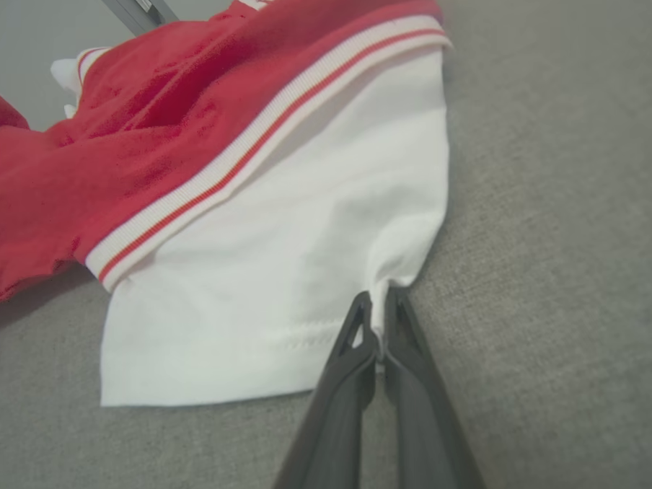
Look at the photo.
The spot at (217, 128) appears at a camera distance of 13 cm.
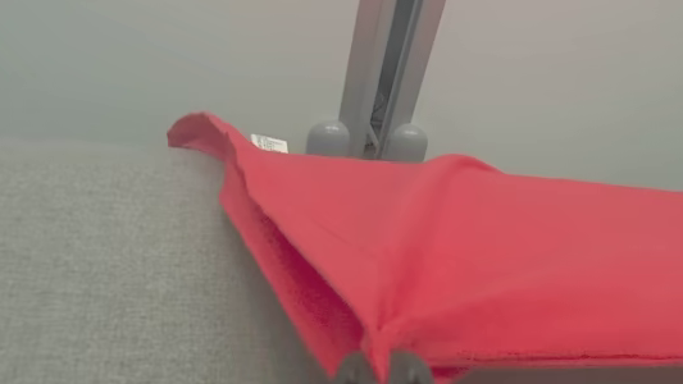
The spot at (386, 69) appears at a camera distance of 58 cm.
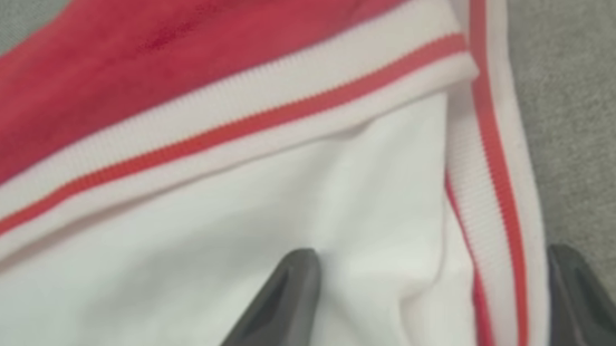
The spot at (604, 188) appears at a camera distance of 9 cm.
